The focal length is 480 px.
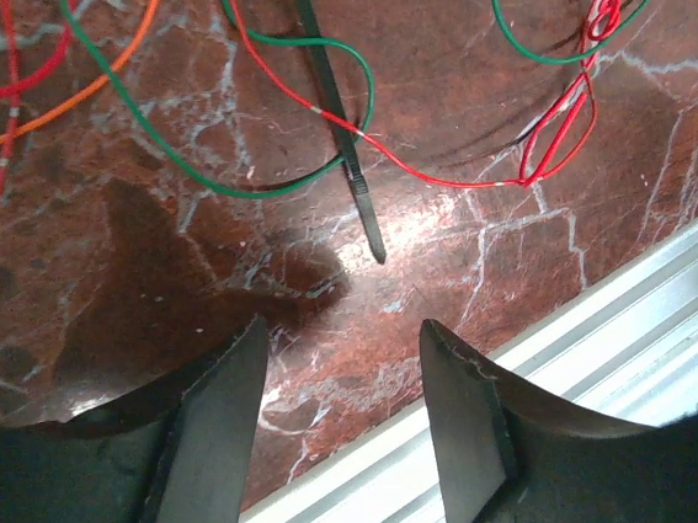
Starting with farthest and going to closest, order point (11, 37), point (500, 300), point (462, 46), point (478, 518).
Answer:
point (500, 300) > point (462, 46) > point (11, 37) > point (478, 518)

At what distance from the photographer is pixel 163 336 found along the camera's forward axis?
156mm

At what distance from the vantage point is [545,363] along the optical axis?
221mm

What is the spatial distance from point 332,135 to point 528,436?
0.399 feet

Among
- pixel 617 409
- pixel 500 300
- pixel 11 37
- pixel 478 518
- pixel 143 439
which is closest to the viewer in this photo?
pixel 143 439

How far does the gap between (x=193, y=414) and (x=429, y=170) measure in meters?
0.128

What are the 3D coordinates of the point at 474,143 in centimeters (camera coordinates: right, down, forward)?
(4.7, -4.5, 18.2)

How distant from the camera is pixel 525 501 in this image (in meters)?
0.062

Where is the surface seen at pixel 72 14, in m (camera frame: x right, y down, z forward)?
(-0.074, -0.066, 0.128)

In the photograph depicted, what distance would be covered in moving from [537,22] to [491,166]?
55mm

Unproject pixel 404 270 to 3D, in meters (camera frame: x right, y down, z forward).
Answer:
(0.021, 0.003, 0.183)

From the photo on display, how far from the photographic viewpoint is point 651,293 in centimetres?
23.7

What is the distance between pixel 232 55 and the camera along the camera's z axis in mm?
145

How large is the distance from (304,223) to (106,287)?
2.58 inches

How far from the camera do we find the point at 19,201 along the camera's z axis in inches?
5.23

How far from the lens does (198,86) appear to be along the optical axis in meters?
0.143

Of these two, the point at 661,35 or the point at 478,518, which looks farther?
the point at 661,35

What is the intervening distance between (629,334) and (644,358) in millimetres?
19

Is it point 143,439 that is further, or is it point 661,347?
point 661,347

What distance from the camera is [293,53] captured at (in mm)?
151

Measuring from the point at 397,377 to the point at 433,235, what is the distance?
5.8cm

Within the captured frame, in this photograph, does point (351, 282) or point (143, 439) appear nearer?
point (143, 439)

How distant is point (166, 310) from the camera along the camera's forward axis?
0.154 metres
